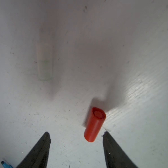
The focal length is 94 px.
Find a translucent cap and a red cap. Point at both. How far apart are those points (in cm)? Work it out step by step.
Translucent cap: pixel (44, 61), depth: about 10.4 cm
Red cap: pixel (94, 125), depth: about 10.4 cm
Difference across the image: about 8.5 cm
Depth difference = 10.4 - 10.4 = 0.0 cm
Total distance = sqrt(difference across the image^2 + depth difference^2) = sqrt(8.5^2 + 0.0^2) = 8.5 cm
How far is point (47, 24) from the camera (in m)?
0.089
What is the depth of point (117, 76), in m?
0.090
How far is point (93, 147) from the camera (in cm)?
13.9
